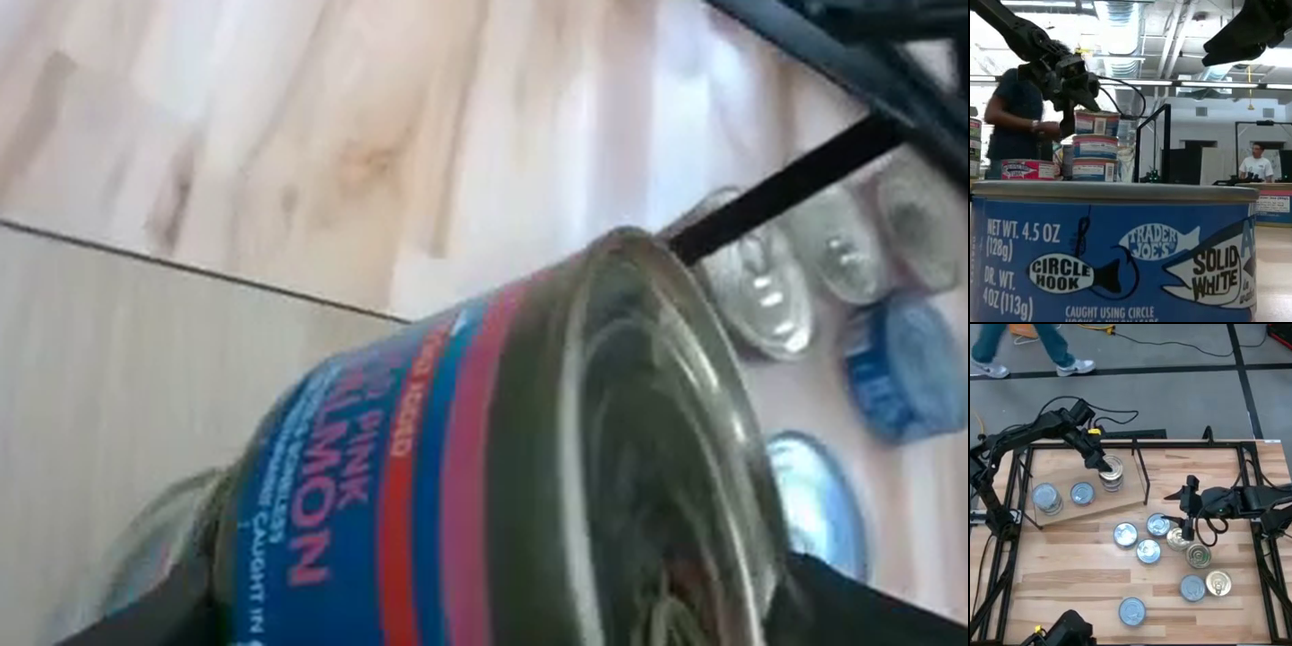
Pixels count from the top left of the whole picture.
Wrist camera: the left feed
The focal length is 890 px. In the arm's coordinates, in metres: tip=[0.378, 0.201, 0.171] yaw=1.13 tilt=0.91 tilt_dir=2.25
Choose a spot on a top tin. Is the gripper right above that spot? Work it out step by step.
Top tin: pixel (492, 609)
Spot straight below the gripper: (501, 606)
Gap right in the image ≈ -0.019 m
Gap up in the image ≈ -0.009 m
Image right, in the arm's axes = (cos(yaw), sin(yaw)) = (cos(1.13), sin(1.13)) = (0.427, 0.904)
Image up, in the arm's axes = (-sin(yaw), cos(yaw)) = (-0.904, 0.427)
Move = gap right · image right + gap up · image up = -0.019 · (0.427, 0.904) + (-0.009) · (-0.904, 0.427) = (0.000, -0.021) m
Goal = tip + move = (0.378, 0.201) + (0.000, -0.021) = (0.378, 0.180) m
Distance to move = √(0.000² + (-0.021)²) = 0.021 m
Lined up (within 0.02 m)? 0.021 ≥ 0.02, so no
